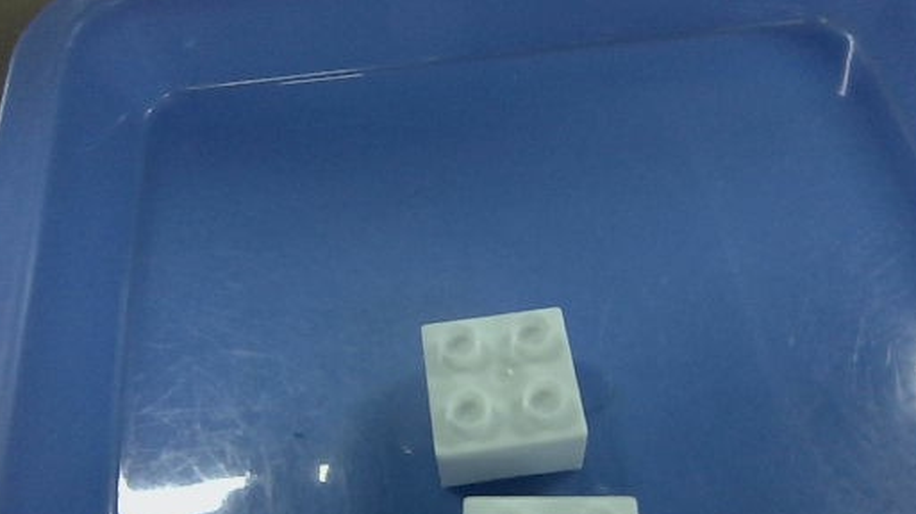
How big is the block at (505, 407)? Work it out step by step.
Real span ≈ 3.5 cm
Endpoints: (493, 316), (515, 476)
Apparent span = √((515 - 493)² + (476 - 316)²) = 162 px
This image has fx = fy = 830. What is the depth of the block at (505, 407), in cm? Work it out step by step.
Distance = focal length × real span / apparent span = 830 × 3.5 / 162 = 17.9 cm
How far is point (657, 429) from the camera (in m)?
0.193
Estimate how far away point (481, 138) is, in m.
0.240
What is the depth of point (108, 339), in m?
0.204
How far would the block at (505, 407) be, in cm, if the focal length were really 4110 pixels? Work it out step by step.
Distance = focal length × real span / apparent span = 4110 × 3.5 / 162 = 88.8 cm
